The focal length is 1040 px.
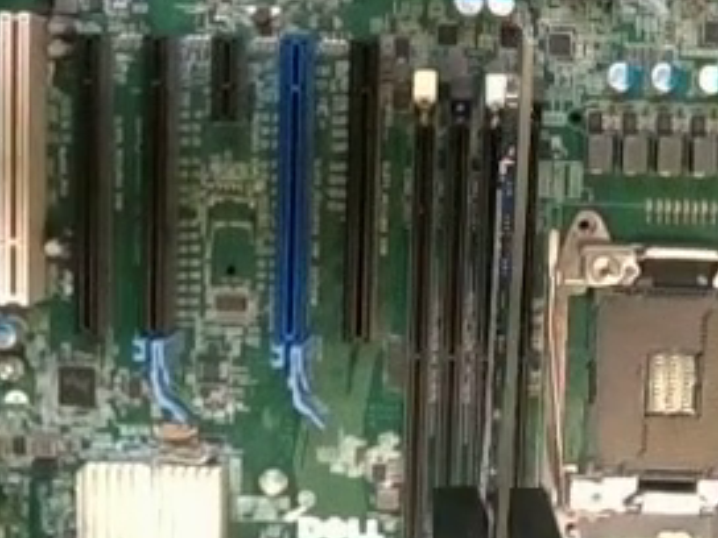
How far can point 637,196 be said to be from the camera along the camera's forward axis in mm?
308

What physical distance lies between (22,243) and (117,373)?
49 millimetres

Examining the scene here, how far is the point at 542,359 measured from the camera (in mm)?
314

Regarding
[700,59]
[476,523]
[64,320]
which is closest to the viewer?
[476,523]

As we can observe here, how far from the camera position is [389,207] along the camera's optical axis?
314 millimetres

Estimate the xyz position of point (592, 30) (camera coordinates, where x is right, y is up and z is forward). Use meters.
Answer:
(0.070, 0.071, 0.304)

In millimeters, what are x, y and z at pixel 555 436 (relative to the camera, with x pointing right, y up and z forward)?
(60, -51, 316)

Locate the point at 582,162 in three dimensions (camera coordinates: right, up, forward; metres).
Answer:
(0.067, 0.032, 0.308)

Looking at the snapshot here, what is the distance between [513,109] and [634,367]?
8.6cm

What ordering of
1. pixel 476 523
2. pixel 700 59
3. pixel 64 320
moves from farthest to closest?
1. pixel 64 320
2. pixel 700 59
3. pixel 476 523

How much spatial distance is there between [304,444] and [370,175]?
0.283 ft

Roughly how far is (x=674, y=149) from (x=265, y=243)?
12.5cm

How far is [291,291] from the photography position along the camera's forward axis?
0.312 m

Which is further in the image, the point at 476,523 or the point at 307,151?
the point at 307,151

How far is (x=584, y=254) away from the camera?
0.307m

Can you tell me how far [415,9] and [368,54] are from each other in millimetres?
22

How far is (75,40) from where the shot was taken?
1.009 feet

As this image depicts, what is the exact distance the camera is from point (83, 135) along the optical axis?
311mm

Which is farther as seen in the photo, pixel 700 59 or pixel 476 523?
pixel 700 59

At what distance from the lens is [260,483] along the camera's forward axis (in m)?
0.327

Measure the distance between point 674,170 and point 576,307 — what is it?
5.0 cm

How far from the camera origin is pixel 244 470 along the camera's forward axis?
0.326 m

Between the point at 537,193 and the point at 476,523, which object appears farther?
the point at 537,193
